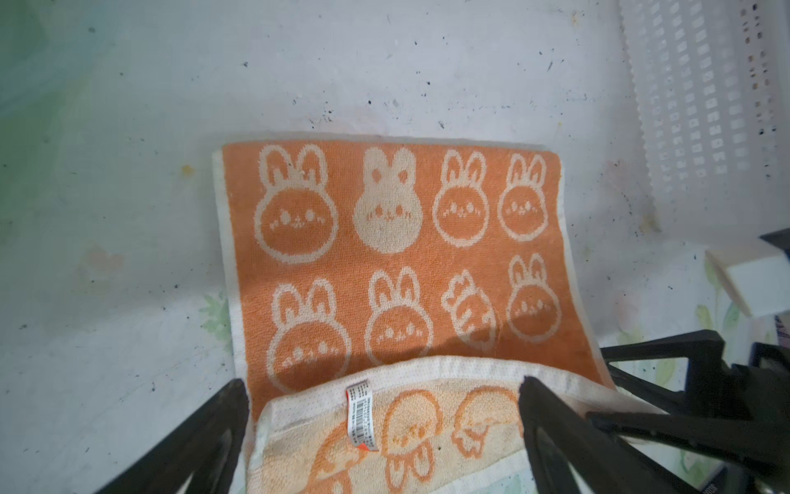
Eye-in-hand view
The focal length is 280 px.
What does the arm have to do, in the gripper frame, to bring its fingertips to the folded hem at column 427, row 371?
The hand-frame displacement from the fingertips to the folded hem at column 427, row 371 is 30mm right, 71mm down and 67mm forward.
